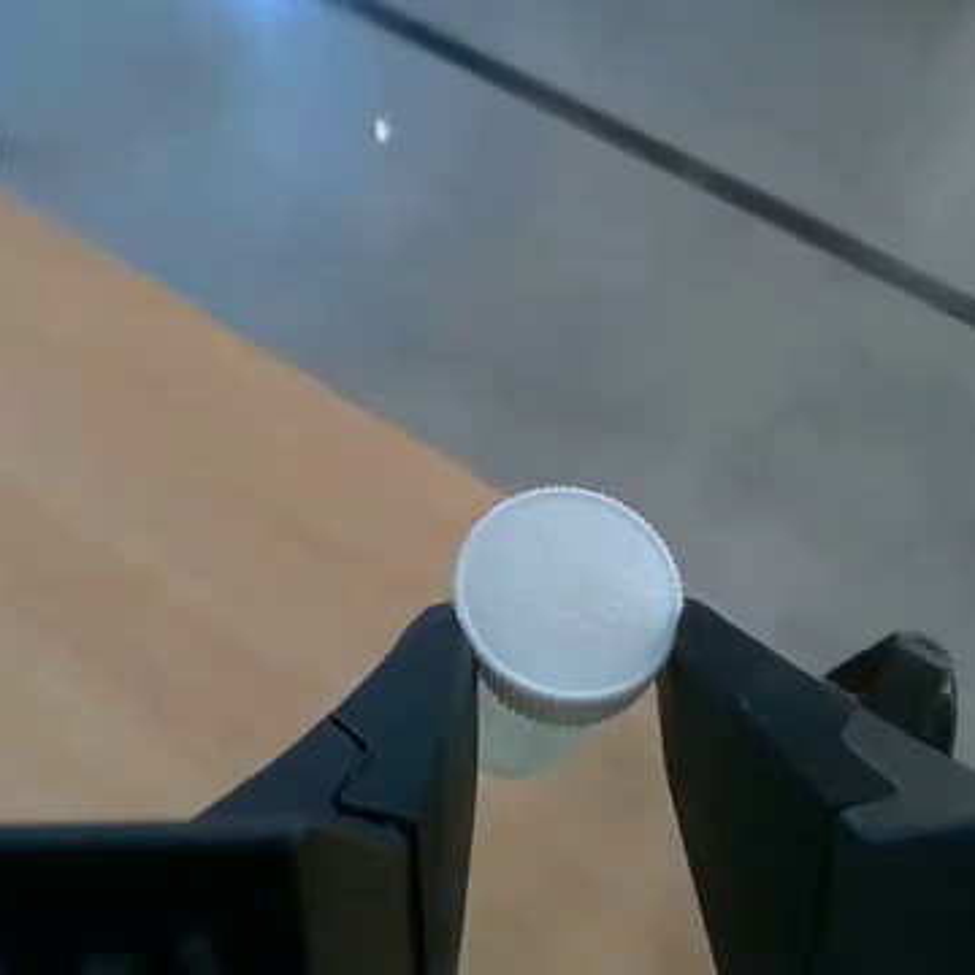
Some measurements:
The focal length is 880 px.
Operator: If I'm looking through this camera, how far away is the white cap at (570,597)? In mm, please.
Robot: 97 mm.
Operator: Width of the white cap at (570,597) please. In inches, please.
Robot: 1.0 in.
